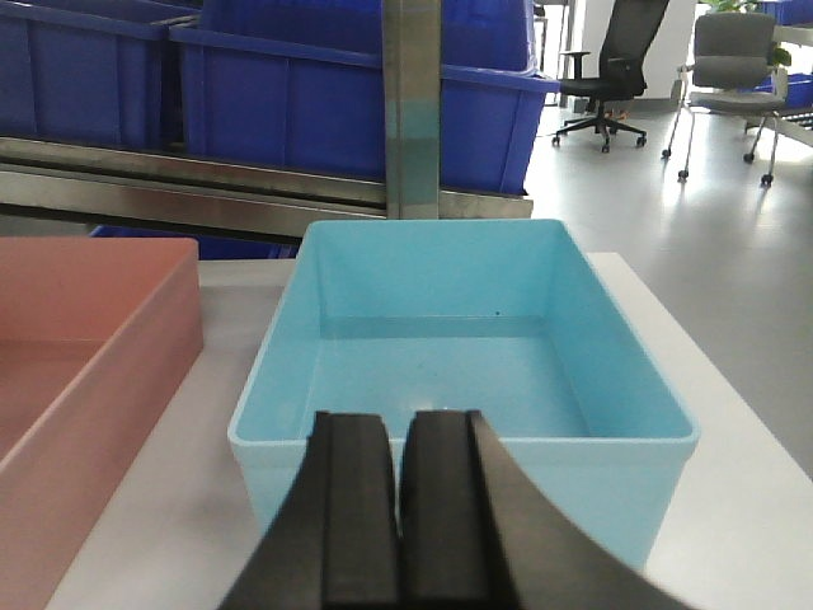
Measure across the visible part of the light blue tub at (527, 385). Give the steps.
Physical size ≈ 23.4 cm
Edge pixels: (257, 357), (679, 402)
Size in the image = sqrt((679 - 257)^2 + (402 - 357)^2) = 424 px
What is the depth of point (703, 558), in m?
0.368
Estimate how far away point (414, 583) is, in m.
0.078
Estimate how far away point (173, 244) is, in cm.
54.0
